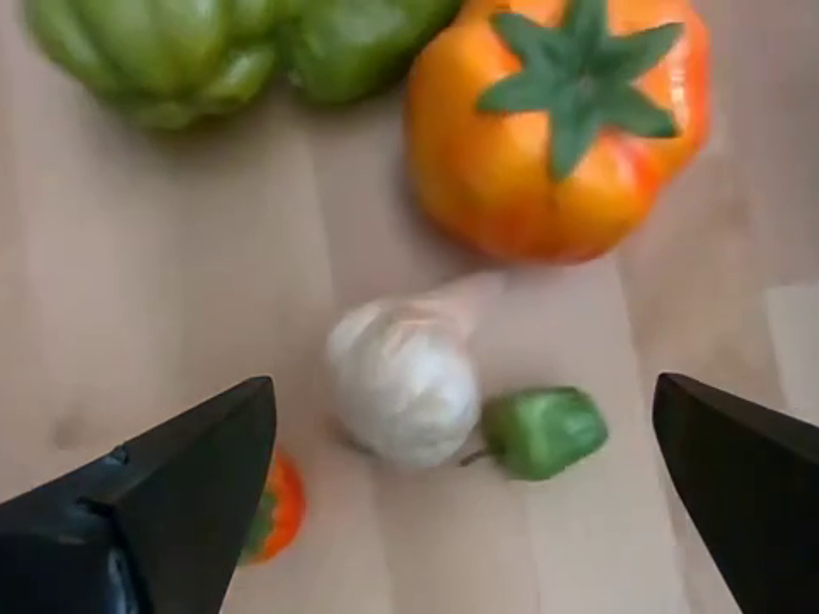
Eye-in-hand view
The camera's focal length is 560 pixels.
To centre the green pepper near x=234, y=53 in a zoomed-in view, which direction should the view window pan, right or left?
left

If this photo were flipped left to right, would the white garlic appear to the right or left of the orange tomato near x=558, y=127?
right

In a y-up frame laid over the photo, is the y component of the offset vector from the orange tomato near x=558, y=127 toward the white garlic negative or positive?
negative

Which side of the photo, bottom or top, should a crop start from so that the white garlic disappears before the orange tomato near x=558, y=127?
bottom

If the image were rotated 180 degrees in its own plane, which side of the orange tomato near x=558, y=127 would the green pepper near x=234, y=53 be on, left or right?
right

